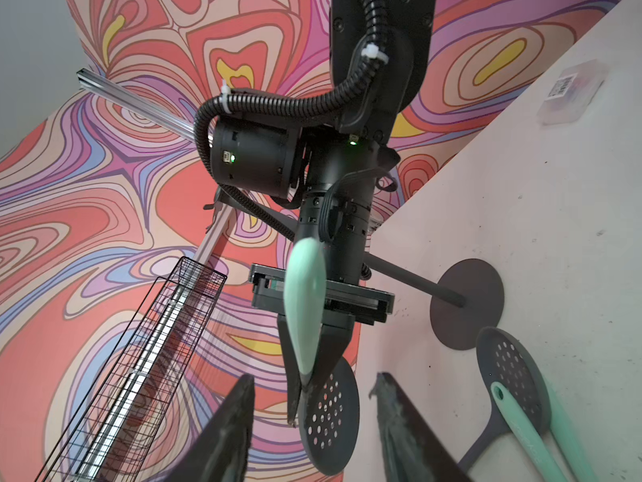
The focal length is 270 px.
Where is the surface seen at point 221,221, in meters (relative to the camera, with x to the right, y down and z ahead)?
(-0.269, -0.048, 0.717)

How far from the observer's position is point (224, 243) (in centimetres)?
73.2

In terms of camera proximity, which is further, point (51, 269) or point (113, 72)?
point (113, 72)

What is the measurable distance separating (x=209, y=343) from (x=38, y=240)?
1.404ft

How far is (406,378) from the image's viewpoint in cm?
50.2

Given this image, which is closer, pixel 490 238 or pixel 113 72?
pixel 490 238

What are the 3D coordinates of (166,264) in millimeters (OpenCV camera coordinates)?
(-380, 55, 651)

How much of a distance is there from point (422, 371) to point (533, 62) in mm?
576

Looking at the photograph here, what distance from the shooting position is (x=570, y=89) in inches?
14.96

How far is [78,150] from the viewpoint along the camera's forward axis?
68.4 cm

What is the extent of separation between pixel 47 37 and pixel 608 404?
1182 mm

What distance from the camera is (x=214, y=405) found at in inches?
22.31

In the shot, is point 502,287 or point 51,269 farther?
point 51,269

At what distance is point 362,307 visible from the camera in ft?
0.605

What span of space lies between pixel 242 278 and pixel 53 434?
1.382ft

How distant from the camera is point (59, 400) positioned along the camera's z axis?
0.478 meters

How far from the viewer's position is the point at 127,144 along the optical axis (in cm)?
74.2
